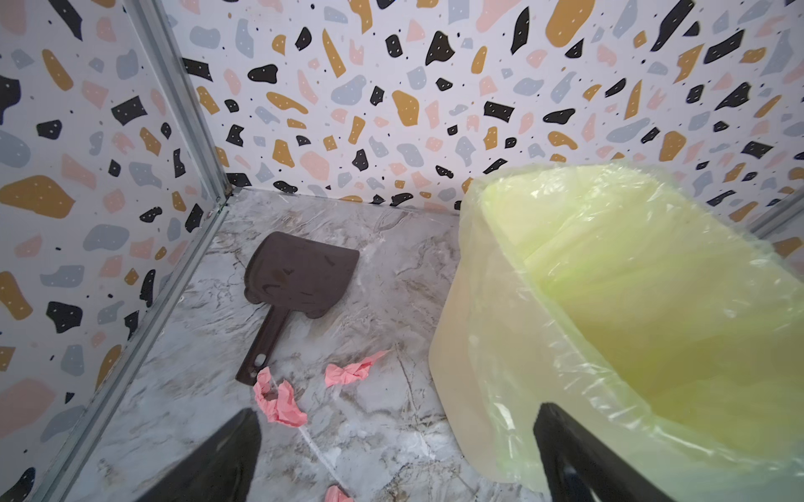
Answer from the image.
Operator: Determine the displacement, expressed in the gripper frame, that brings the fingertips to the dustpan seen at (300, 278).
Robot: Left by 15.1 cm; down by 13.6 cm; forward by 34.0 cm.
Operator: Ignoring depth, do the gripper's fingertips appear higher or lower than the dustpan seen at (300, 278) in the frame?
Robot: Lower.
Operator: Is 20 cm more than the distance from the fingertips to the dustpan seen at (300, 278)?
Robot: No.
